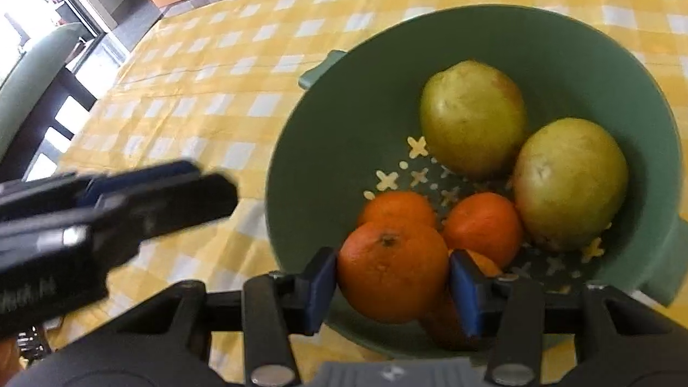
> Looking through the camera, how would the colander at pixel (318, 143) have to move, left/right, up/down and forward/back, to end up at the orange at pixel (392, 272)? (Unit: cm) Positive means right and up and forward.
[4.2, -4.4, -10.6]
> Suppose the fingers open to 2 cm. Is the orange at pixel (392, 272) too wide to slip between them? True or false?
True.
